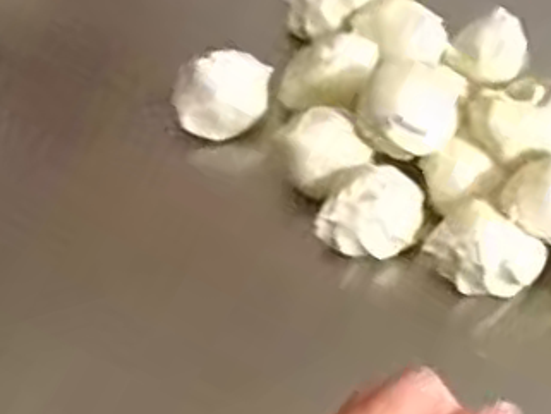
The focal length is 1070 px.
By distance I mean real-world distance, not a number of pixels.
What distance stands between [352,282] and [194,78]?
0.166 m

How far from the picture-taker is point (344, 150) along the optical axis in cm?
66.1

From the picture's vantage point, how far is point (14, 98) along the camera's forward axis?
0.908 metres

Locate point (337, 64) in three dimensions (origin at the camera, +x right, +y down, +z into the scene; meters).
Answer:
(0.040, -0.092, 0.691)

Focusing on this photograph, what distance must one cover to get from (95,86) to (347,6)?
0.848 ft

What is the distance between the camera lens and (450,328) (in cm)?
64.7

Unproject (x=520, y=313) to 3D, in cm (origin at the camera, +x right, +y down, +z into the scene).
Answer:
(15.0, 6.5, 63.9)

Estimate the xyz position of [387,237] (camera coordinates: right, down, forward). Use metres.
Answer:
(0.066, 0.018, 0.631)

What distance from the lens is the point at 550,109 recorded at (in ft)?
2.070

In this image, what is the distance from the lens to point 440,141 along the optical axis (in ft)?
2.121

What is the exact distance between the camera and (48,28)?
2.998ft

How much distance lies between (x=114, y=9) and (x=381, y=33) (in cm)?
29.0

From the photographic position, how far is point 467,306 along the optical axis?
643mm

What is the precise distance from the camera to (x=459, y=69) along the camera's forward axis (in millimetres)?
715

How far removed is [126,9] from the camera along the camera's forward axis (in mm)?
917

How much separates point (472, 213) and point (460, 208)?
12 millimetres
